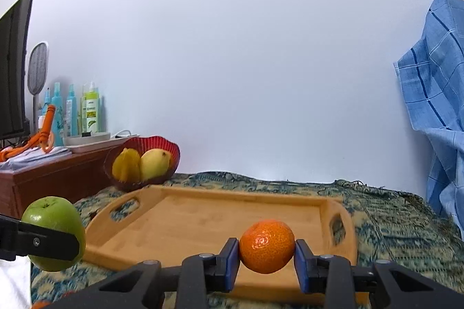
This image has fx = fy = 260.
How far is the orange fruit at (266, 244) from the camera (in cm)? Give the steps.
Real size ≈ 3.0 cm
Edges: (266, 219), (266, 273)
Size in the image = 273 - 219 = 54 px
Distance = focal length · real size / size in the image = 260 · 3.0 / 54 = 14.4 cm
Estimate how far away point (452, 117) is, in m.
0.570
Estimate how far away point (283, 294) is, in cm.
23.1
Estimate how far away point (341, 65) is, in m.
0.697
